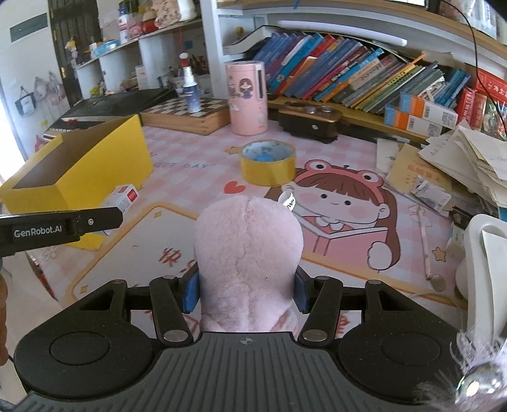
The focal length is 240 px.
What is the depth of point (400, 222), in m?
0.281
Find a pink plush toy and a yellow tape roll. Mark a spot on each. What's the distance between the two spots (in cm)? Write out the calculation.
Pink plush toy: at (248, 256), depth ≈ 11.2 cm
Yellow tape roll: at (267, 163), depth ≈ 33.9 cm
Gap in the image plane ≈ 9.6 cm
Depth gap = 33.9 − 11.2 = 22.7 cm
Straight-line distance = √(gap in the image plane² + depth gap²) = √(9.6² + 22.7²) = 24.6 cm
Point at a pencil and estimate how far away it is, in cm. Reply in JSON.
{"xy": [424, 241], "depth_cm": 24.9}
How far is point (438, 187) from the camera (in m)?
0.315
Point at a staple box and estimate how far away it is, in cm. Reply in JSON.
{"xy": [122, 198], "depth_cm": 19.9}
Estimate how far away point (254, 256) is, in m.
0.112
